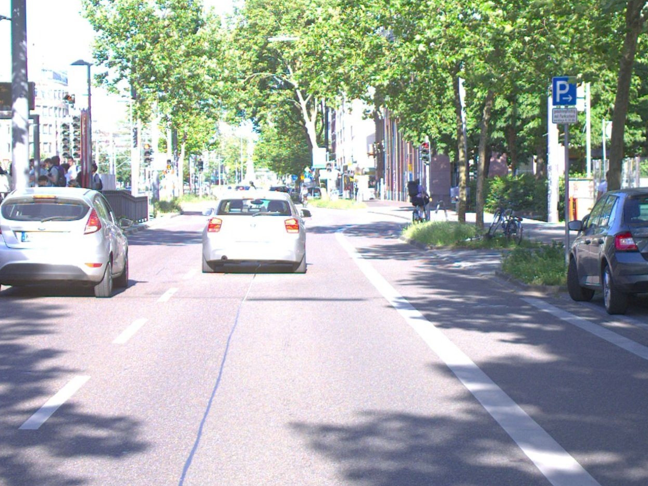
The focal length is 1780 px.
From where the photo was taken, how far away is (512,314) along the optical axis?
21.4 metres

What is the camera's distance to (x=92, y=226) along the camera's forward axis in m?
22.4

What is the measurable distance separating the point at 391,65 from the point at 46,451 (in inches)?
1411

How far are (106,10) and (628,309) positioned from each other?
189ft

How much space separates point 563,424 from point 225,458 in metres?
2.59

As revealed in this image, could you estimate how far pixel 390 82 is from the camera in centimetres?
4497

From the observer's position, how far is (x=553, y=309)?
22219 millimetres

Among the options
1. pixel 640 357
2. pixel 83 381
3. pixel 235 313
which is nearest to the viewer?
pixel 83 381

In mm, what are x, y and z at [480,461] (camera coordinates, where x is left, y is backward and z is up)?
(-881, -10099, -1225)

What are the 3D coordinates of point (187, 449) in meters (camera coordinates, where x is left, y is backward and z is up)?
(0.78, -10.29, -1.18)

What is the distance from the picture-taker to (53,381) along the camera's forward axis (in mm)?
13708

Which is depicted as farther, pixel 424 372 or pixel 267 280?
pixel 267 280

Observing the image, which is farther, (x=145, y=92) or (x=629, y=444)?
(x=145, y=92)

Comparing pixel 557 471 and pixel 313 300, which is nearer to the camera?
pixel 557 471

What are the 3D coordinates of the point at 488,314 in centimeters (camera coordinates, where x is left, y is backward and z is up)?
(-198, -2143, -85)

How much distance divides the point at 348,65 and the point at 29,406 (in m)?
38.0

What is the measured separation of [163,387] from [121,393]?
468 mm

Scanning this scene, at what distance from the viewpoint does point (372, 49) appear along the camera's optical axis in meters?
49.8

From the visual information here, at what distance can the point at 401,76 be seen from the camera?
4483 centimetres

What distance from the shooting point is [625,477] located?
9.60m

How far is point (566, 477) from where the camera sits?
9.50 metres

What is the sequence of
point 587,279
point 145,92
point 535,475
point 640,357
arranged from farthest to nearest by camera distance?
point 145,92, point 587,279, point 640,357, point 535,475

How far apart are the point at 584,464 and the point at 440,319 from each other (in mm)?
10442
